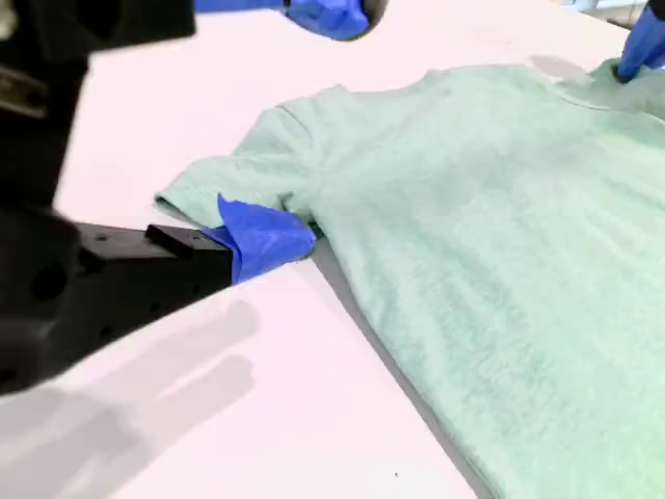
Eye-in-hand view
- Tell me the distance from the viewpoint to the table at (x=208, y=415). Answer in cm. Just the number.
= 12.0
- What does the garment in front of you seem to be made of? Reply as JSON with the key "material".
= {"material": "fabric"}
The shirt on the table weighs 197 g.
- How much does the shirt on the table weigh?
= The shirt weighs 197 g.
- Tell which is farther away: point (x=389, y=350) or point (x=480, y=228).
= point (x=480, y=228)
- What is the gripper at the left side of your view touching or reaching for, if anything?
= Its lower finger is at the edge of the garment, by the sleeve.
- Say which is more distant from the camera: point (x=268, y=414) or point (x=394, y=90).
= point (x=394, y=90)
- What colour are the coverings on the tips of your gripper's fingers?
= The coverings on the fingertips are blue.
